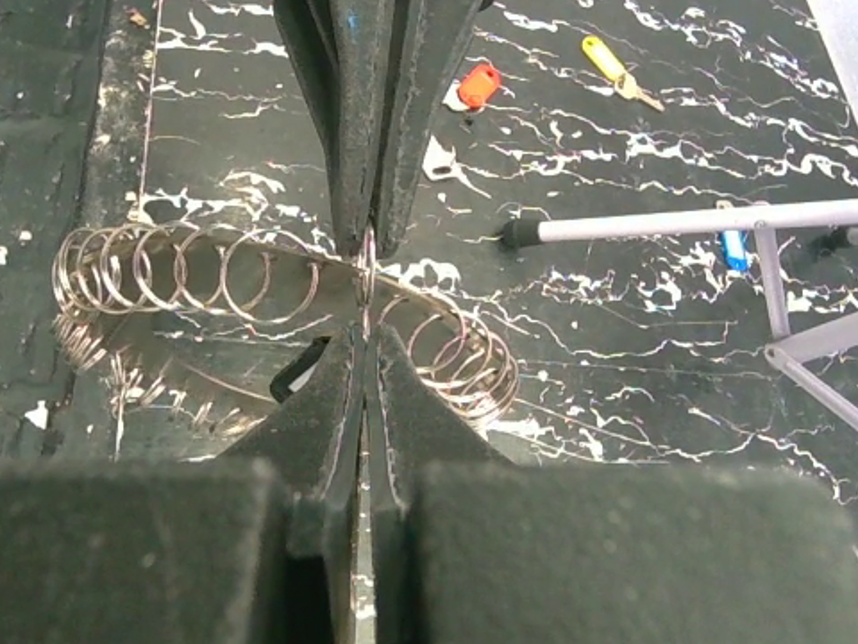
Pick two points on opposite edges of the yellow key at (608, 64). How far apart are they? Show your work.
Actual size ~ 7.5 cm
Edge pixels: (585, 40), (644, 103)
Size in the image = sqrt((644 - 585)**2 + (103 - 40)**2) = 86 px
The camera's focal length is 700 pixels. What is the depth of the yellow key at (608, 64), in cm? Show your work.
Distance = focal length * actual size / size in the image = 700 * 7.5 / 86 = 61.0 cm
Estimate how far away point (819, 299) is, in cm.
59.2
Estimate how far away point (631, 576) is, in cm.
3.0
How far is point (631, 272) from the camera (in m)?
0.522
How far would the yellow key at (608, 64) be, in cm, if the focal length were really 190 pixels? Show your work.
Distance = focal length * actual size / size in the image = 190 * 7.5 / 86 = 16.6 cm
